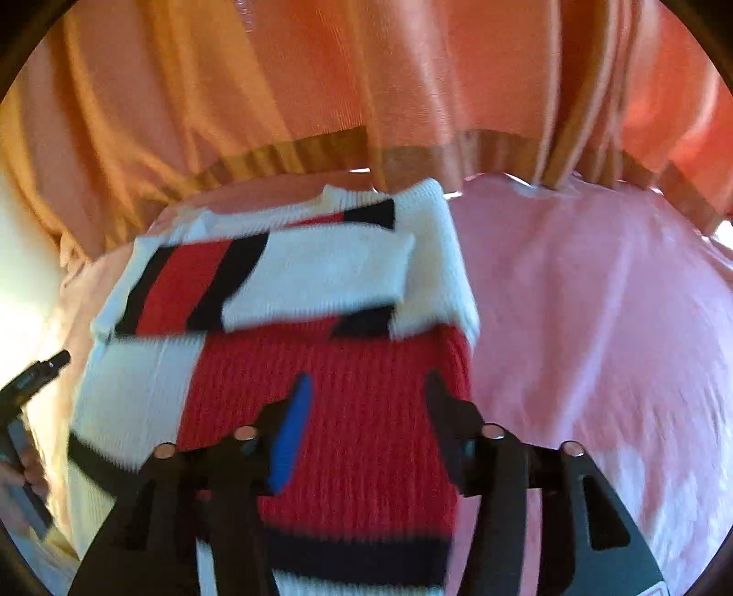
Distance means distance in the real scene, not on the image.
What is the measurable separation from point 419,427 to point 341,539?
95mm

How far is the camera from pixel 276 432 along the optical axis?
3.13 inches

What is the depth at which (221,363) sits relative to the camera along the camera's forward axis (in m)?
0.231

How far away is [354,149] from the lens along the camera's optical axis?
36.6 cm

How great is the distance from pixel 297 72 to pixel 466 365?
381 mm

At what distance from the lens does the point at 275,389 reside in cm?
20.9

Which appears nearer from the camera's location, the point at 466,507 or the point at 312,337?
the point at 466,507

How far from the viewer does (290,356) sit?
223mm

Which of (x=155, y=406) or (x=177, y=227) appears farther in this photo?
(x=177, y=227)

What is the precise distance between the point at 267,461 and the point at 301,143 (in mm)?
412

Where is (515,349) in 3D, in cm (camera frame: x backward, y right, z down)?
(-20.8, 12.4, 3.1)

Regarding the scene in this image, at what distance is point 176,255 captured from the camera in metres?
0.312

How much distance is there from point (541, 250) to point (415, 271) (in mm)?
155

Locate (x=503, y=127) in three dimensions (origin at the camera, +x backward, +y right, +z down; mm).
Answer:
(-287, 186, -247)

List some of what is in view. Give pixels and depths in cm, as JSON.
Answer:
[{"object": "orange curtain", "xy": [367, 92], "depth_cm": 23.6}, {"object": "chest", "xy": [328, 435], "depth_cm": 18.5}, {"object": "pink sheet", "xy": [596, 321], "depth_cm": 20.5}]

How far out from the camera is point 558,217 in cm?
28.6

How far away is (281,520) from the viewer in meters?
0.151

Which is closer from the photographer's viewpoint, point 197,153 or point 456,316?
point 456,316
